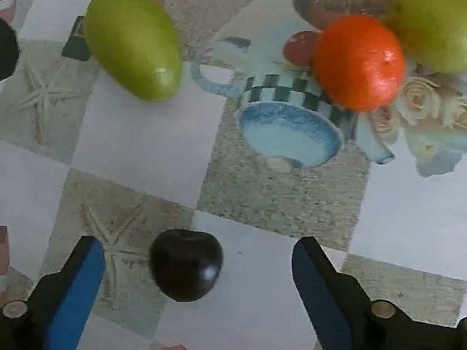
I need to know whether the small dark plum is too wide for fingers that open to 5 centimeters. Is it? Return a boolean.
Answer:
False
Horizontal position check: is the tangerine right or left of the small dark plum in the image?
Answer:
Right.
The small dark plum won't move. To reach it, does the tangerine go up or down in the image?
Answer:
Down.
